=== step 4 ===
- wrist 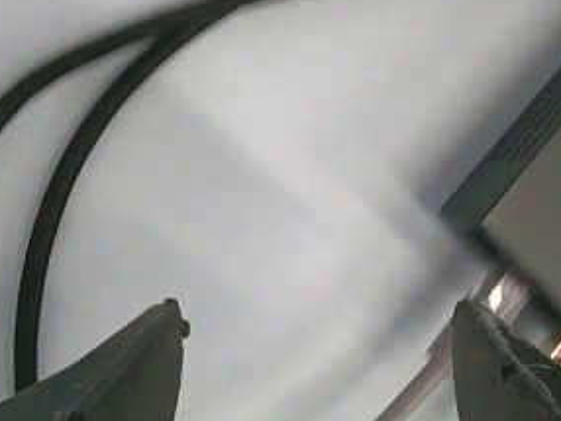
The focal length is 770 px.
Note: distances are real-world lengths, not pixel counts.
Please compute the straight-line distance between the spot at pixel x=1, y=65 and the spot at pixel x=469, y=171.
In the real scene, the spot at pixel x=1, y=65 and the spot at pixel x=469, y=171 are separated by 5.3 inches, point to point.
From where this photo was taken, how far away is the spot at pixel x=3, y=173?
The spot at pixel x=3, y=173 has a depth from the camera of 7.8 inches.
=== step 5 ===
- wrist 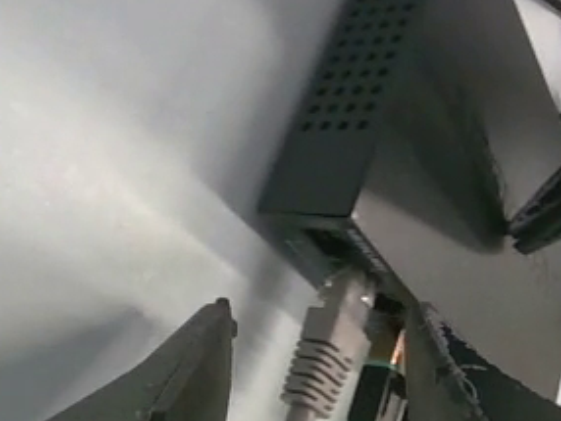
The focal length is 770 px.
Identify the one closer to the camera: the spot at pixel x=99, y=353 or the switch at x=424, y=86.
Comparing the spot at pixel x=99, y=353 with the switch at x=424, y=86, the nearer to the camera is the spot at pixel x=99, y=353.
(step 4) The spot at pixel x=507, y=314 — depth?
Measured from the camera, the spot at pixel x=507, y=314 is 8.6 inches away.
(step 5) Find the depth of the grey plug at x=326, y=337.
From the lens, the grey plug at x=326, y=337 is about 6.5 inches away.
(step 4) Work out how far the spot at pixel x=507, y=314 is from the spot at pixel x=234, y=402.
The distance separating the spot at pixel x=507, y=314 and the spot at pixel x=234, y=402 is roughly 3.3 inches.
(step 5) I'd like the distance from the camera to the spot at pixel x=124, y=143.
Relative to the camera, the spot at pixel x=124, y=143 sits at a depth of 5.7 inches.
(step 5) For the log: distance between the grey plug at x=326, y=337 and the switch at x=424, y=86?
The distance separating the grey plug at x=326, y=337 and the switch at x=424, y=86 is roughly 2.5 inches.
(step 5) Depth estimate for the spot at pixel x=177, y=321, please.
In camera coordinates, the spot at pixel x=177, y=321 has a depth of 6.2 inches.
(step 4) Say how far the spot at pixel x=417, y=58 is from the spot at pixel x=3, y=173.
The direct distance between the spot at pixel x=417, y=58 and the spot at pixel x=3, y=173 works out to 4.7 inches.
